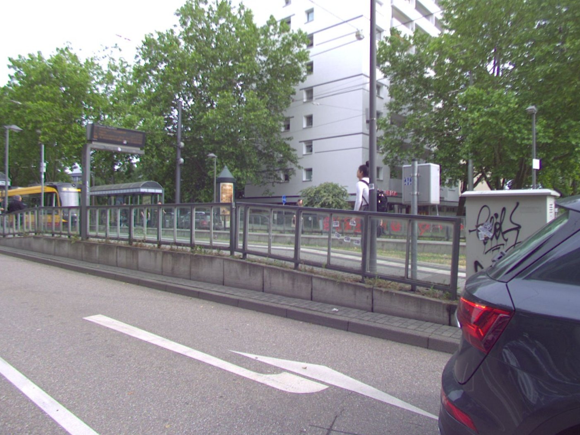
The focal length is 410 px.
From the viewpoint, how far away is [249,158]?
1464 inches

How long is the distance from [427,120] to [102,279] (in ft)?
96.5

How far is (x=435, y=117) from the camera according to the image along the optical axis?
33095 mm

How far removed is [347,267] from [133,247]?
5.78 metres

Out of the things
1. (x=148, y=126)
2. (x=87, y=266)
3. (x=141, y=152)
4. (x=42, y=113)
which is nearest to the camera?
(x=87, y=266)

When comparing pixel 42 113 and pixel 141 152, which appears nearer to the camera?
pixel 141 152

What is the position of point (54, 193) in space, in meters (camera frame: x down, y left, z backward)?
(-1.67, 16.34, -28.81)

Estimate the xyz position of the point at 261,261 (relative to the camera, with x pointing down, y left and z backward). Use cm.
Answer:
(70, 48, -689)

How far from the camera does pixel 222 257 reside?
7.36 m

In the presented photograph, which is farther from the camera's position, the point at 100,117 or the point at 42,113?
the point at 100,117

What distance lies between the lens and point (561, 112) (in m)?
26.0

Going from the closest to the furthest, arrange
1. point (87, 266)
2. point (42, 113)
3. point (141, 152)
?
point (87, 266), point (141, 152), point (42, 113)

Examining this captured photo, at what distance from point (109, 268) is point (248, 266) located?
15.3 feet

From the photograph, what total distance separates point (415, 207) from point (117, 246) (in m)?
7.38

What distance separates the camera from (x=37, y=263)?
471 inches

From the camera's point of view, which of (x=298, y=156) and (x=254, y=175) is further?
(x=298, y=156)

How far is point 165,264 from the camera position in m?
8.49

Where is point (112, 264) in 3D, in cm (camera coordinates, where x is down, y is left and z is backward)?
(110, 425, -999)

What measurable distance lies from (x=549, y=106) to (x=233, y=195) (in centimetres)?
2256

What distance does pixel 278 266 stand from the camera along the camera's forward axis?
6.58 metres

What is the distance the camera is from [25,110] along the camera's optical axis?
43.8 m

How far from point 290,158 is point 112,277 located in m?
31.7

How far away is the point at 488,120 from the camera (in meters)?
23.9
